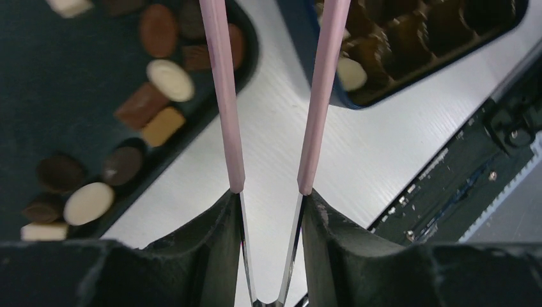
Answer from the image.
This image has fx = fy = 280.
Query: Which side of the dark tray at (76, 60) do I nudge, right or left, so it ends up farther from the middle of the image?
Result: Right.
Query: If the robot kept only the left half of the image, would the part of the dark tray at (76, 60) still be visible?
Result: Yes.
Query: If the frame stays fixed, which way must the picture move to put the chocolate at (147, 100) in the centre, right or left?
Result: Right.
